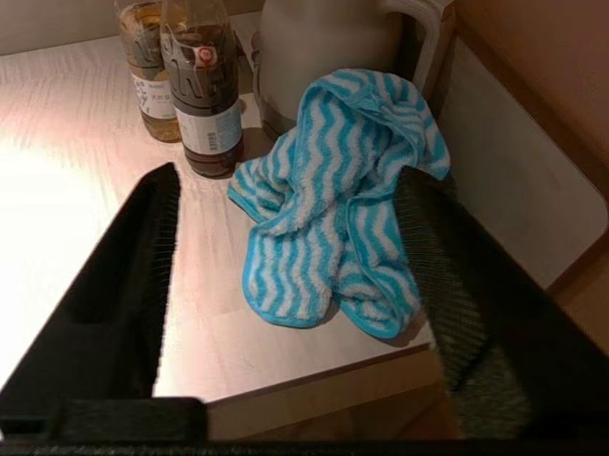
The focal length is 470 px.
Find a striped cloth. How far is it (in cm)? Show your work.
Position in the image: (312, 190)
Opposite edges: (306, 326), (362, 69)
Size in pixels = sqrt((362 - 306)^2 + (326 - 69)^2) = 263 px
True size ≈ 22.3 cm
Depth = focal length * true size / size in pixels = 470 * 22.3 / 263 = 39.9 cm
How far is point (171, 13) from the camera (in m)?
0.379
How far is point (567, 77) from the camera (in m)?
0.318
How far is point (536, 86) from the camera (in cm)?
34.6
